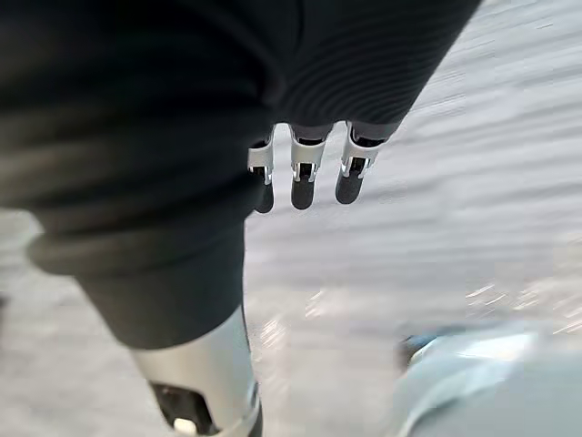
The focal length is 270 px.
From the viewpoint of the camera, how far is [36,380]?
951 millimetres

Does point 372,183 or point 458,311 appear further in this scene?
point 372,183

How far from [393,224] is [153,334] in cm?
57.4

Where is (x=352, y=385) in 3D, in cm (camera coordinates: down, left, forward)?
(30.1, -13.2, 53.5)

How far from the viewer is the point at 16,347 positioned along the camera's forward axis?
1.042m

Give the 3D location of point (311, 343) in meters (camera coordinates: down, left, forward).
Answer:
(0.241, -0.057, 0.585)

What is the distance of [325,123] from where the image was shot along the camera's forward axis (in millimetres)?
93

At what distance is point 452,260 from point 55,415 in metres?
1.250

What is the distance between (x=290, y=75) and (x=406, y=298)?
1.797ft

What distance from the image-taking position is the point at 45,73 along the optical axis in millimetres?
40

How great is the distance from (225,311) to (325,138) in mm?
108

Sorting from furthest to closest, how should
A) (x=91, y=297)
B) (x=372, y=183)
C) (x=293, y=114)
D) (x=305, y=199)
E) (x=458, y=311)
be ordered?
(x=372, y=183)
(x=458, y=311)
(x=305, y=199)
(x=293, y=114)
(x=91, y=297)

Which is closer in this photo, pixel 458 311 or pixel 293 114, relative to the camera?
pixel 293 114

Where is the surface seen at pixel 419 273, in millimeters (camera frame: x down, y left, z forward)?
(84, -262, 533)

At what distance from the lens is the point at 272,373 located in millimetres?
607

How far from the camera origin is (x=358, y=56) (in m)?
0.065

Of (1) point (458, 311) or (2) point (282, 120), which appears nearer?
(2) point (282, 120)

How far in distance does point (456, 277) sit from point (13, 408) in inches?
59.61

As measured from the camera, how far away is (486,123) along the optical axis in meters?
0.543

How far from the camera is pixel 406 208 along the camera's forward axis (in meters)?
0.567

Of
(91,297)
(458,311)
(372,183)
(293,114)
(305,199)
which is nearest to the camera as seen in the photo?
(91,297)

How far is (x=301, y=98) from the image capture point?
78mm

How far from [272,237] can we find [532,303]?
1.667 ft
